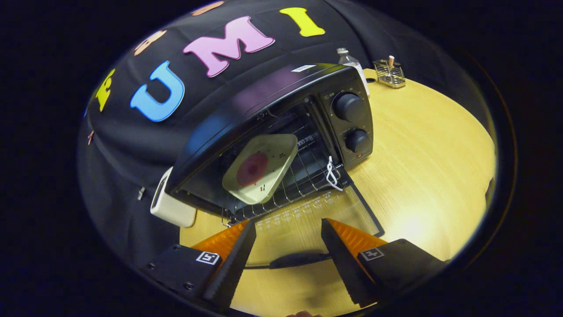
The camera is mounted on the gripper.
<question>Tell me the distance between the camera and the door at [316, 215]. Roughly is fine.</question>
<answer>I'd estimate 234 millimeters.</answer>
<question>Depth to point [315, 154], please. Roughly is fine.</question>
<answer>Approximately 267 millimeters.</answer>
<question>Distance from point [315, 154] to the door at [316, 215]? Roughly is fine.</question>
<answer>It comes to 130 millimeters.</answer>
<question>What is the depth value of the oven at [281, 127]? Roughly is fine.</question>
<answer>It's 332 millimeters away.</answer>
